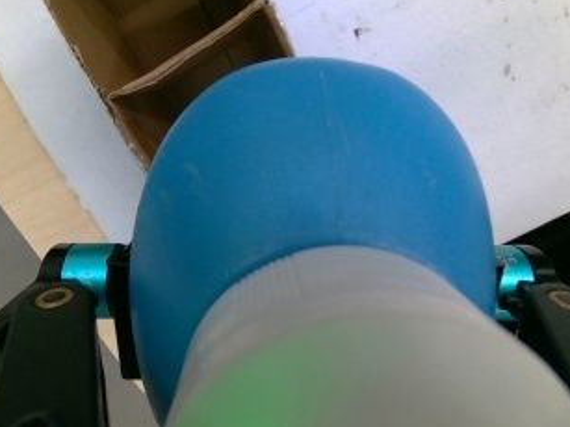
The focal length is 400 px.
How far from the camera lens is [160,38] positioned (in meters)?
0.35

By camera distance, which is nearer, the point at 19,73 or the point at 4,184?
the point at 19,73

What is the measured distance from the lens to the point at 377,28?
36.6 centimetres

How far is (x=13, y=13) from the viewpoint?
0.34 m

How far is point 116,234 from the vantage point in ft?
1.32

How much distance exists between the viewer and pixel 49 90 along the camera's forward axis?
1.171ft

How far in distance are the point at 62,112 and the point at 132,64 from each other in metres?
0.10

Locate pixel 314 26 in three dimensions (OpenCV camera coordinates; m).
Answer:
(0.026, -0.165, 0.359)

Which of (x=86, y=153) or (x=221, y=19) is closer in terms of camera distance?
(x=221, y=19)

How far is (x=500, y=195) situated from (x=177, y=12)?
1.172 feet

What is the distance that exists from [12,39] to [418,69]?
14.56 inches

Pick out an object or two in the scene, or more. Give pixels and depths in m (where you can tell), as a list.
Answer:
- box (175, 62): 0.207 m
- bottle (312, 199)

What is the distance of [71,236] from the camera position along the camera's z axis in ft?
1.32

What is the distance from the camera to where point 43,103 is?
14.15 inches

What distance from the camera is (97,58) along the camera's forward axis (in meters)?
0.23

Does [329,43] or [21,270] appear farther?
[21,270]

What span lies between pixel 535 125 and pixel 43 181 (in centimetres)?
48.6

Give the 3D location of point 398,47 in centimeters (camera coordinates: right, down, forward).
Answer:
(10.1, -15.0, 37.3)
